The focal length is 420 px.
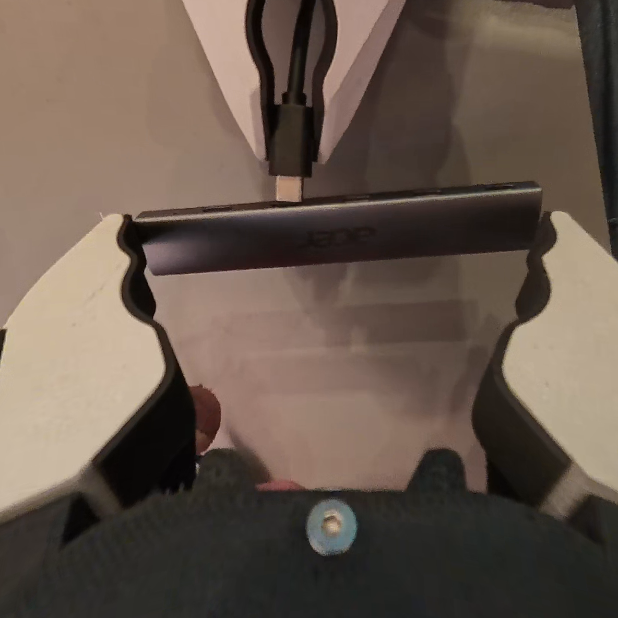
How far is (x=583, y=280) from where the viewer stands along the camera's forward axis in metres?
0.088

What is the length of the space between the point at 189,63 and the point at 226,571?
194 mm

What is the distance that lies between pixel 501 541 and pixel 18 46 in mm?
248

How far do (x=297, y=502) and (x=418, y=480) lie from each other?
1.7cm

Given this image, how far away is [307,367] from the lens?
22.3 cm

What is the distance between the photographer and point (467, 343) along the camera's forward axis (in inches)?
8.37

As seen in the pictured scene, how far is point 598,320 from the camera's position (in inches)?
3.13

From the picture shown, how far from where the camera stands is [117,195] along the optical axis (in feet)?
0.658

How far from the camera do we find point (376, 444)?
234 mm

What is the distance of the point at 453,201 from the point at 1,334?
0.362 ft

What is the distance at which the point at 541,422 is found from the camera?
66 millimetres

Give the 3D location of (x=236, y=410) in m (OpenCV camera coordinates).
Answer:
(-0.036, 0.049, 0.233)

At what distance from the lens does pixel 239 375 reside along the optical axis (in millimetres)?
226

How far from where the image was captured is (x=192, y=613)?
0.163 ft

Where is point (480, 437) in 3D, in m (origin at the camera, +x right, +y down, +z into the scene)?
(0.031, 0.022, 0.079)

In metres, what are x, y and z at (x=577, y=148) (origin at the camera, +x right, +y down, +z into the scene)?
(0.125, -0.075, 0.178)
